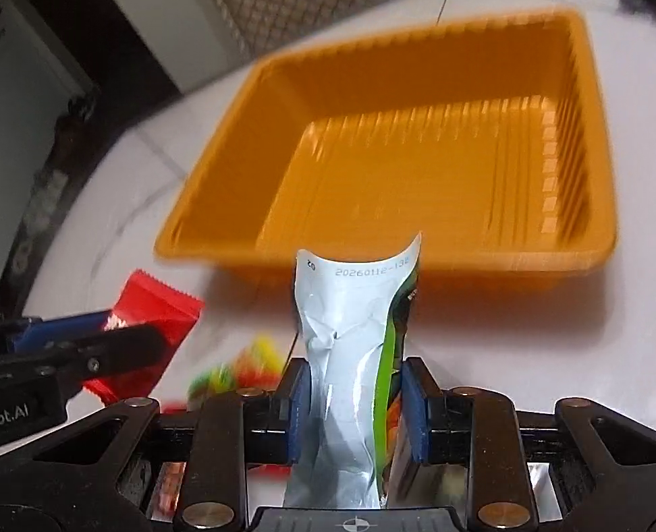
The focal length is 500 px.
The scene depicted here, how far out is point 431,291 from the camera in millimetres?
304

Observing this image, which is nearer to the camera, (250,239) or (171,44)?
(250,239)

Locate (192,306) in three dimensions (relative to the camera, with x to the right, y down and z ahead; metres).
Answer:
(-0.062, 0.019, 0.224)

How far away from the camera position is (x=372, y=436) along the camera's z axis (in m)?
0.12

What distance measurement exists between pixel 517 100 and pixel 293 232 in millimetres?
202

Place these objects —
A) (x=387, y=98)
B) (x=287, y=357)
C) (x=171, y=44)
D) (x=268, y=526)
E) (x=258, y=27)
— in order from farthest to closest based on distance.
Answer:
(x=171, y=44) → (x=258, y=27) → (x=387, y=98) → (x=287, y=357) → (x=268, y=526)

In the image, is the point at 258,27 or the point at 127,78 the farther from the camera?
the point at 127,78

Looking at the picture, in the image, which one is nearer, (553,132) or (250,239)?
(553,132)

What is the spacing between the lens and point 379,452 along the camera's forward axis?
0.12 meters

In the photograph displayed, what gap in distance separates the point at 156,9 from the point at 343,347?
56.29 inches

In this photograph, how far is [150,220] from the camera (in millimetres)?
473

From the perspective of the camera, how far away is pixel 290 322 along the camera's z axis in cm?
33.5

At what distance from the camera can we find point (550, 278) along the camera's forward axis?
0.894 ft

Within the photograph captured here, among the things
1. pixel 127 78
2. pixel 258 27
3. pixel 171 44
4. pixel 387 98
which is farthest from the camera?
pixel 127 78

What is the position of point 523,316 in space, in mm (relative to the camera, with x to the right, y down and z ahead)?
(110, 29, 268)

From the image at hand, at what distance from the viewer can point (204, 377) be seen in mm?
319

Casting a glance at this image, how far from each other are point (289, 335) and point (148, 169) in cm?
31.0

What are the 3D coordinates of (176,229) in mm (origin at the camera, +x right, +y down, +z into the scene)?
(-103, -24, 331)

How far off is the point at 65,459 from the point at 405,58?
36.6 cm

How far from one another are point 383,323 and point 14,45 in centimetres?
317.9

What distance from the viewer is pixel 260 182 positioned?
39.6 centimetres

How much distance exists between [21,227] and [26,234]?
0.275ft

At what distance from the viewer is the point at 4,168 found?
2147 millimetres
